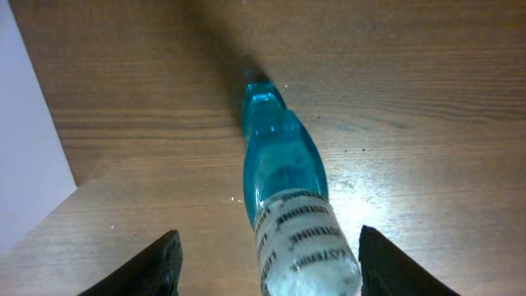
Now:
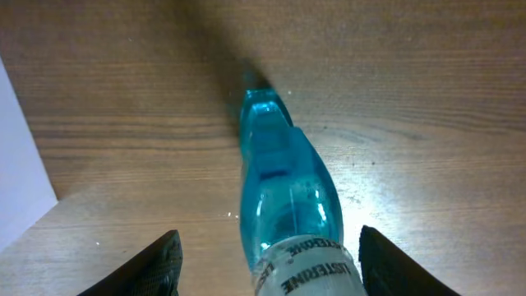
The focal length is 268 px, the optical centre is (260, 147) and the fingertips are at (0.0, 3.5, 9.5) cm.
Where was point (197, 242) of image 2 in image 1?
[202, 226]
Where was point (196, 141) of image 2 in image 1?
[202, 130]
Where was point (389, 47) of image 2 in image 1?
[375, 43]
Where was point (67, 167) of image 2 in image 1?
[86, 155]
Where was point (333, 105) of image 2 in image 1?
[325, 97]
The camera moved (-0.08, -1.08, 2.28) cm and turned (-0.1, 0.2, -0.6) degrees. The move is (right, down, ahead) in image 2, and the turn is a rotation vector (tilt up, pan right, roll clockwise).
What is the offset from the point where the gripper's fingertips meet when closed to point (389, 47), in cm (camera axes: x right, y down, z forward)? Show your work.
Match in image 1: (375, 43)
Lens distortion: small
Corrected for the turn = (375, 43) rotated by (0.1, -0.2, 0.6) degrees = (375, 44)
Parallax in x = 375 - 389 = -14 px
Pixels from centre = 375 - 260 = 115 px
Depth = (focal length * move right - pixels from centre * move ahead) / parallax = (268 * (-0.08) - 115 * 2.28) / (-14) = (-21.44 - 262.2) / (-14) = -283.64 / (-14) = 20.3 cm
Right of the camera = (x - centre x) * depth / focal length = (389 - 260) * 20.3 / 268 = 9.8 cm
Down from the camera = (y - centre y) * depth / focal length = (47 - 147) * 20.3 / 268 = -7.6 cm
From the fingertips = (right, down, depth) - fingertips = (9.8, -7.6, 20.3) - (0.0, 3.5, 9.5) = (9.8, -11.1, 10.8) cm
Would the fingertips close on that exact spot? no
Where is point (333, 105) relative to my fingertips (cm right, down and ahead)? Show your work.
Match in image 1: (325, 97)
Lens distortion: small
Corrected for the turn = (325, 97) rotated by (0.1, -0.2, 0.6) degrees = (325, 97)
Parallax in x = 325 - 333 = -8 px, too small to triangulate
Estimated depth ≈ 21.4 cm
Right of the camera = (x - centre x) * depth / focal length = (333 - 260) * 21.4 / 268 = 5.8 cm
Down from the camera = (y - centre y) * depth / focal length = (105 - 147) * 21.4 / 268 = -3.4 cm
From the fingertips = (right, down, depth) - fingertips = (5.8, -3.4, 21.4) - (0.0, 3.5, 9.5) = (5.8, -6.9, 11.9) cm
Would the fingertips close on that exact spot? no
